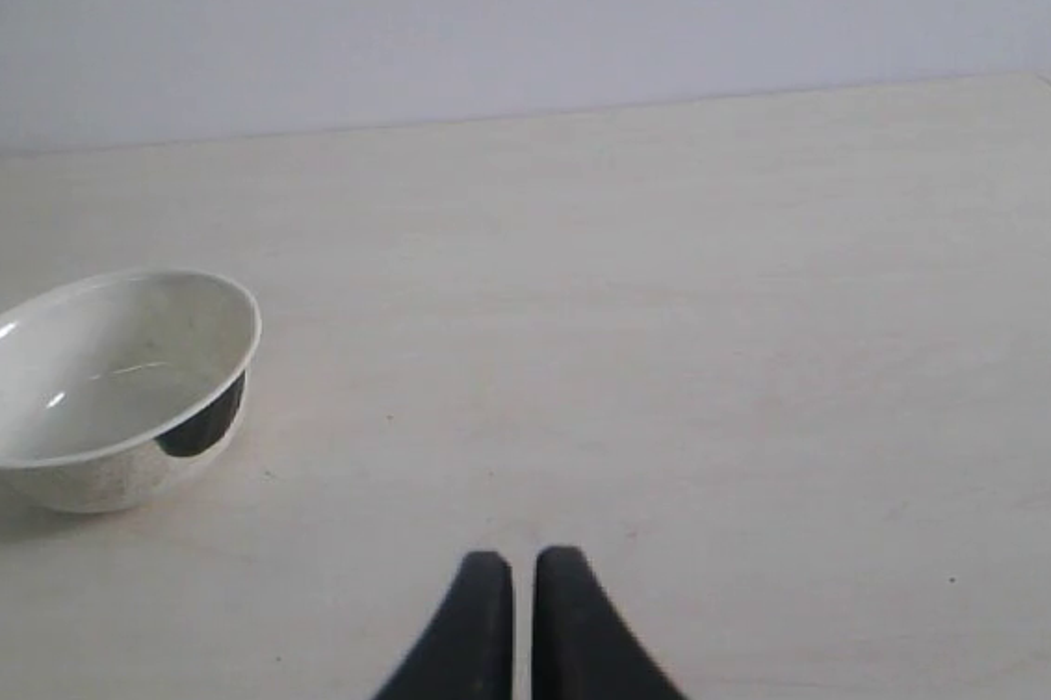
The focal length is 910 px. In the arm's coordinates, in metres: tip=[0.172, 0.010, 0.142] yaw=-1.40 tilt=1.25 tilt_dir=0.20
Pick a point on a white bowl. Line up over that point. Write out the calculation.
White bowl: pixel (101, 390)
Spot straight below the gripper: below the image
Offset right in the image ≈ -0.199 m
Offset up in the image ≈ 0.242 m
Image right, in the arm's axes = (cos(yaw), sin(yaw)) = (cos(-1.40), sin(-1.40)) = (0.170, -0.985)
Image up, in the arm's axes = (-sin(yaw), cos(yaw)) = (0.985, 0.170)
Move = offset right × image right + offset up × image up = -0.199 × (0.170, -0.985) + 0.242 × (0.985, 0.170) = (0.205, 0.237) m
New position = tip + move = (0.172, 0.010) + (0.205, 0.237) = (0.377, 0.247) m
Length of the move = √(0.205² + 0.237²) = 0.313 m
Lined up before moving (within 0.02 m)? 0.313 ≥ 0.02, so no
